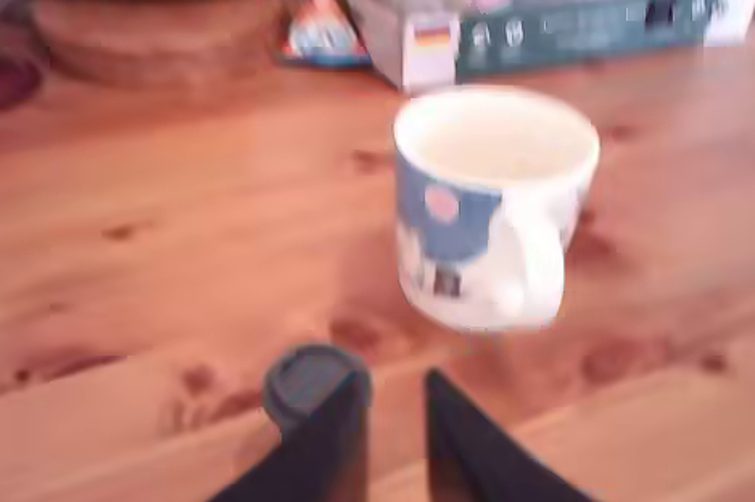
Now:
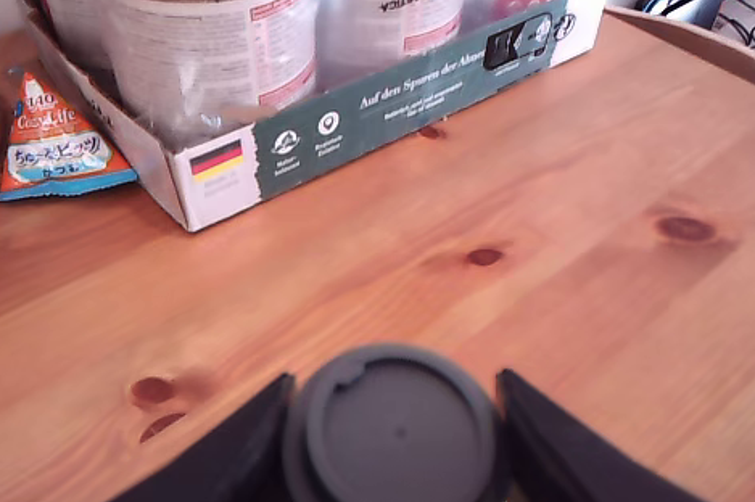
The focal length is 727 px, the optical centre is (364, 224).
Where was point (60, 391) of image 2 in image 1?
[307, 150]
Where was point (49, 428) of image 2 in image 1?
[299, 163]
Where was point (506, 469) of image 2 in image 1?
on the gripper
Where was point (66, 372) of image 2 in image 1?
[312, 143]
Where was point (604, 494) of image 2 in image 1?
on the gripper
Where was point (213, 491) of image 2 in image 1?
on the gripper
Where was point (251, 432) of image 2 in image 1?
on the gripper
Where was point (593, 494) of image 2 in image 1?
on the gripper
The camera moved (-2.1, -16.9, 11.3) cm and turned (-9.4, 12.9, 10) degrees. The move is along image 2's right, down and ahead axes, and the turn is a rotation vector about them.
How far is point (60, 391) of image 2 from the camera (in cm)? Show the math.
Same point in image 1: (307, 150)
Lens distortion: small
Without the rotation = (307, 150) rotated by (9.4, -12.9, -10) degrees = (108, 47)
Disparity in y = 47 - 391 = -344 px
Pixels from centre = 47 - 224 = -177 px
Depth = (focal length * move down - pixels from centre * move ahead) / disparity = (727 * (-16.9) - (-177) * 11.3) / (-344) = (-12286.3 - (-2000.1)) / (-344) = -10286.2 / (-344) = 29.9 cm
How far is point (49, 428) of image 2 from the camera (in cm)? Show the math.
Same point in image 1: (299, 163)
Lens distortion: small
Without the rotation = (299, 163) rotated by (9.4, -12.9, -10) degrees = (102, 62)
Disparity in y = 62 - 428 = -366 px
Pixels from centre = 62 - 224 = -162 px
Depth = (focal length * move down - pixels from centre * move ahead) / disparity = (727 * (-16.9) - (-162) * 11.3) / (-366) = (-12286.3 - (-1830.6)) / (-366) = -10455.7 / (-366) = 28.6 cm
